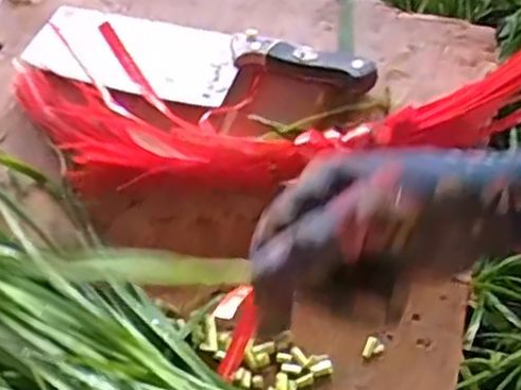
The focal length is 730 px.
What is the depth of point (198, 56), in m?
0.57
